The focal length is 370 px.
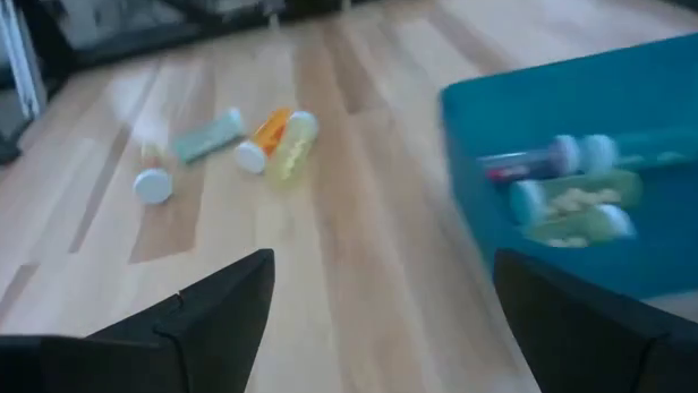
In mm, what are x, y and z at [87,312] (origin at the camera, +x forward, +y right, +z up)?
(227, -163, -72)

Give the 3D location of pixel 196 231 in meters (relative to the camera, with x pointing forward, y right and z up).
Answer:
(0.262, -0.109, -0.025)

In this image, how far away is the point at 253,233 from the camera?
25.1 cm

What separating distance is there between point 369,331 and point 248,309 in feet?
0.386

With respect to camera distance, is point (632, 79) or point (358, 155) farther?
point (358, 155)

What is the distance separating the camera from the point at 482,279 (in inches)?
7.86

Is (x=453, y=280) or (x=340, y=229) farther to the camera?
(x=340, y=229)

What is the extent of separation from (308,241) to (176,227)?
10.5 centimetres

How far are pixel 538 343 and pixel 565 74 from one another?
0.635 ft

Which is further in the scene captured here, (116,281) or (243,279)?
(116,281)

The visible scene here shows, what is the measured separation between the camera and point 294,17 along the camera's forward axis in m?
0.536

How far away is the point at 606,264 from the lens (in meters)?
0.140

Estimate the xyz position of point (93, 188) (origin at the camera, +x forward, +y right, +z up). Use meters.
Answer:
(0.322, -0.225, 0.007)

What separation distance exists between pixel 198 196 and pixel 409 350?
7.86 inches

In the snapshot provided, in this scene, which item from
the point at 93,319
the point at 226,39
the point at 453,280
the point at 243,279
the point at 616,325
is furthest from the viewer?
the point at 226,39

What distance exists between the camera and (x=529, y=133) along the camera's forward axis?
0.786 feet

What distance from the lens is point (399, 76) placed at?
14.55 inches

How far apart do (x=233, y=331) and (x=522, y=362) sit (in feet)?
0.476

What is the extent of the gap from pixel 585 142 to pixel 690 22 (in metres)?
0.258

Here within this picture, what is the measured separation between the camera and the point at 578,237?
0.616ft

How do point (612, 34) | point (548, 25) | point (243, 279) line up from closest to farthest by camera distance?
point (243, 279), point (612, 34), point (548, 25)

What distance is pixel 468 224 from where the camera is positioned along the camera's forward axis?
21.9 cm

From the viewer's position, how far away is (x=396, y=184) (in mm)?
262
